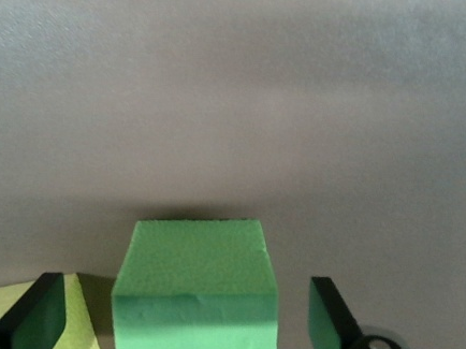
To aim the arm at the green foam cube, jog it 0.3 cm to the right and 0.8 cm up.
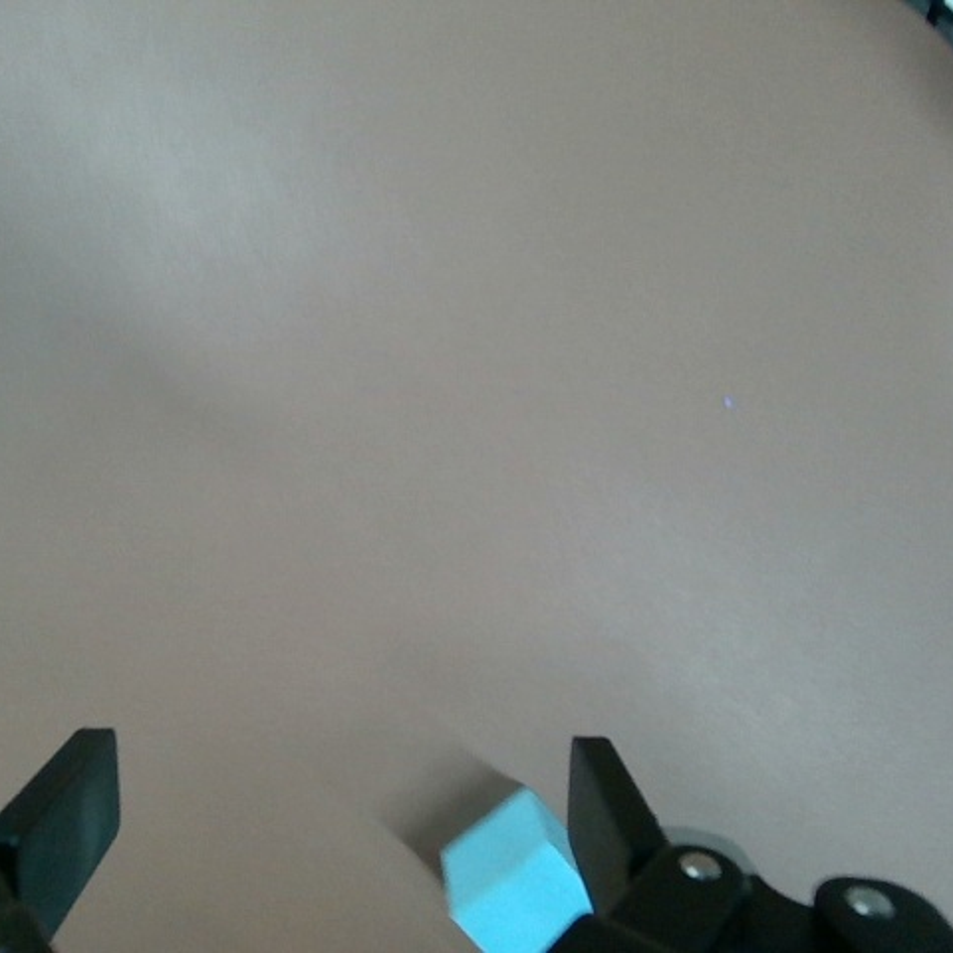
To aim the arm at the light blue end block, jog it 6.5 cm to the right and 13.6 cm down.
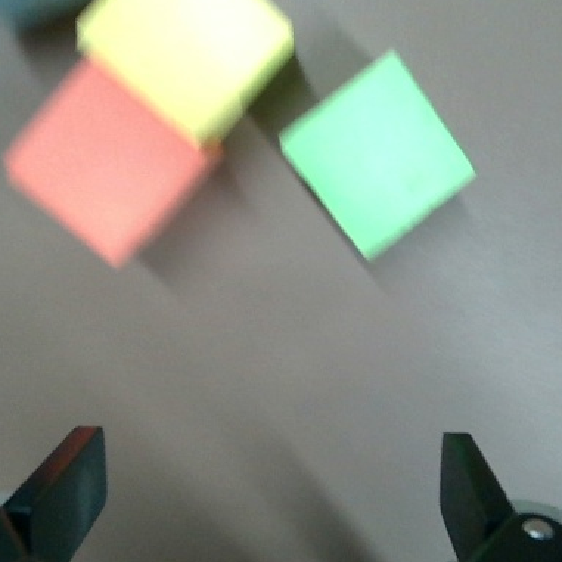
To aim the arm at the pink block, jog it 7.8 cm to the left and 9.1 cm up.
